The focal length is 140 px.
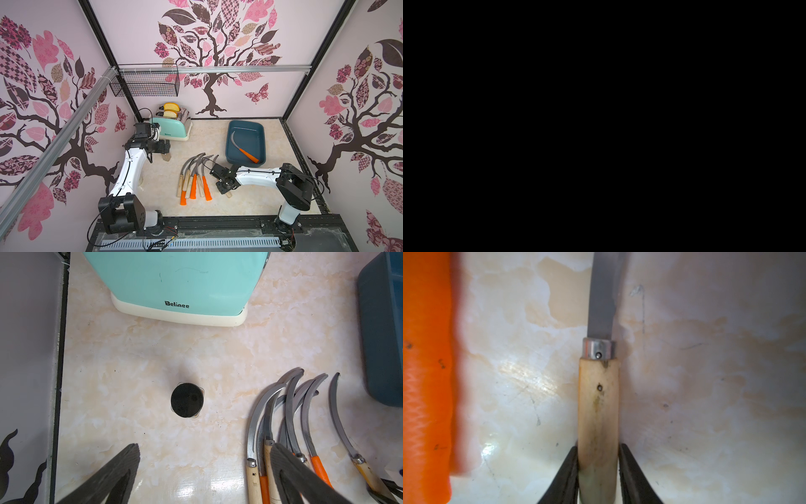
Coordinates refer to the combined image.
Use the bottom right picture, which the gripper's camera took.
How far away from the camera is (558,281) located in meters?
0.07

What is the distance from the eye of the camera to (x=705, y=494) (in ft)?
0.36

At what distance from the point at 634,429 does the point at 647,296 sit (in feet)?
0.24

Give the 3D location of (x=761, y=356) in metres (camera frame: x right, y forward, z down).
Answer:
(0.096, 0.083, -0.010)

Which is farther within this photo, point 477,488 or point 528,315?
point 477,488

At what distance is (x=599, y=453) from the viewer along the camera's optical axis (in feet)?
0.24

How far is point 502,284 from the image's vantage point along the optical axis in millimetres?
71

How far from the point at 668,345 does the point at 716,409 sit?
0.172ft

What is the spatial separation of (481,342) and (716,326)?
0.427 feet

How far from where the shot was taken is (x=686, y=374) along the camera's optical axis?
0.277 ft

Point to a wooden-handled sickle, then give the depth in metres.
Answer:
(598,409), 0.069 metres

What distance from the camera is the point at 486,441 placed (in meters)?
0.09

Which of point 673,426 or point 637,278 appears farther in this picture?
point 673,426

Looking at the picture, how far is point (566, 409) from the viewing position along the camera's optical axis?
8.8 cm

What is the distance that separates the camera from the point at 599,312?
0.244 feet

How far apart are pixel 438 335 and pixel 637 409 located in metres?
0.11

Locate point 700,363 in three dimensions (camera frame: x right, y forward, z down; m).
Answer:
(0.059, 0.083, -0.006)
